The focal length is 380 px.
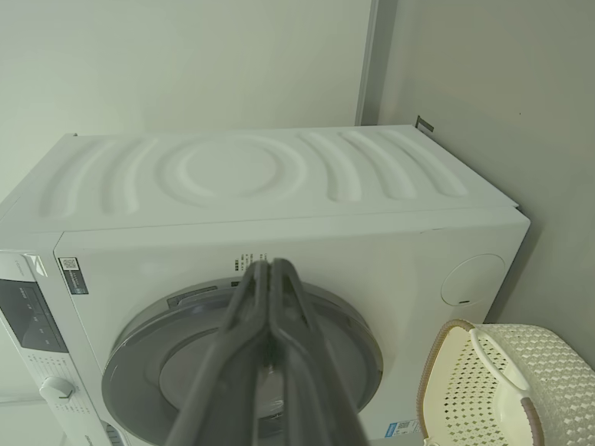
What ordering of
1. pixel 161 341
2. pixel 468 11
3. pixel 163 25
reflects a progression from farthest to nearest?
pixel 163 25 > pixel 468 11 > pixel 161 341

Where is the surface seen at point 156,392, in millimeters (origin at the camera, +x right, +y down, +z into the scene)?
(-233, 281, 610)

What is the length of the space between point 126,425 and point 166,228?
369mm

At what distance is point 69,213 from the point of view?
19.79 inches

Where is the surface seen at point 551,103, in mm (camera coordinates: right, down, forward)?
(354, -167, 537)

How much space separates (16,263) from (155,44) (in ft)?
2.123

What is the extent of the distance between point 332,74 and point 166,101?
1.427 ft

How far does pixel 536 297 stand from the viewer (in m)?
0.588

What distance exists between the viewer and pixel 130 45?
870 mm

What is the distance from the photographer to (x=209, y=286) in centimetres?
51.5

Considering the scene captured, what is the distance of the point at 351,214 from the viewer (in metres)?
0.551

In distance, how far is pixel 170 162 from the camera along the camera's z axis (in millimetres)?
641

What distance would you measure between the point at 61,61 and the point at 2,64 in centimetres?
13.6

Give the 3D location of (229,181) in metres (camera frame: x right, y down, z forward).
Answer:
(-0.108, -0.067, 0.602)

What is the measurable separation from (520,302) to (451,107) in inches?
15.71

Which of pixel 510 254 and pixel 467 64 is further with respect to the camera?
pixel 467 64

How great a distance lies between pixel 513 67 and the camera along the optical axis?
1.986ft

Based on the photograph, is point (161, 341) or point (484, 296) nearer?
point (161, 341)

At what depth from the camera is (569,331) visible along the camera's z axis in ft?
1.735

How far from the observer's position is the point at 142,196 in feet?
1.802

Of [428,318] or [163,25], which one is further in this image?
[163,25]

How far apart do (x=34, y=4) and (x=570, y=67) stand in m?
1.028

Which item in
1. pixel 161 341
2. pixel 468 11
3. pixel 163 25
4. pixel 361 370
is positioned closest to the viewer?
pixel 161 341
